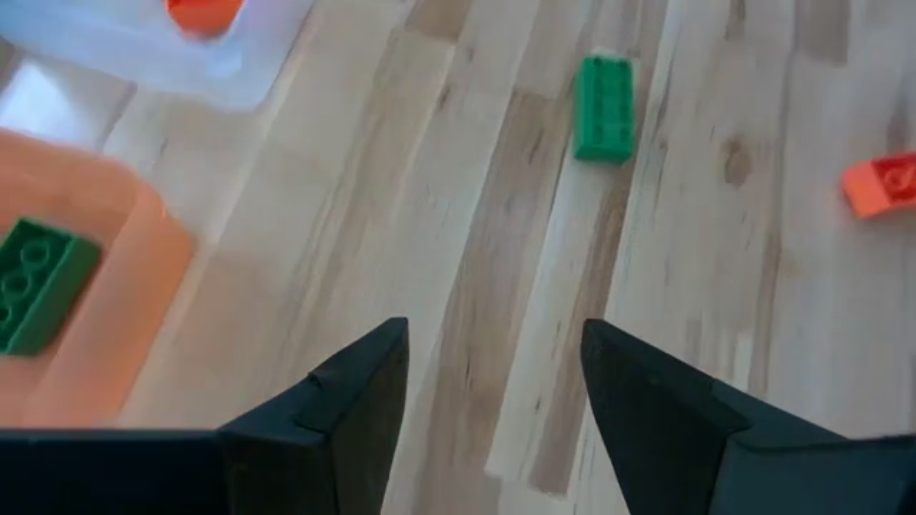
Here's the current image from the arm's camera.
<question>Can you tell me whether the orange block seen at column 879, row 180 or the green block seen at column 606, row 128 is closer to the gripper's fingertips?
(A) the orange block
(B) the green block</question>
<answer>(B)</answer>
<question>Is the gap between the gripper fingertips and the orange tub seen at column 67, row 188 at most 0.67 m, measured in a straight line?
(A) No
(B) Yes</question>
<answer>(B)</answer>
